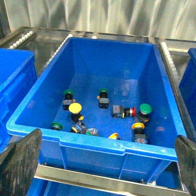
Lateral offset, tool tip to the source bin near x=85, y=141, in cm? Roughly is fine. Roughly 2 centimeters to the left.
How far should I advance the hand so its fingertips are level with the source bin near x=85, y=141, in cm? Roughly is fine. The source bin near x=85, y=141 is 14 centimeters ahead.
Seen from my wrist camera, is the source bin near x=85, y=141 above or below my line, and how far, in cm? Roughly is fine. Roughly 15 centimeters down.
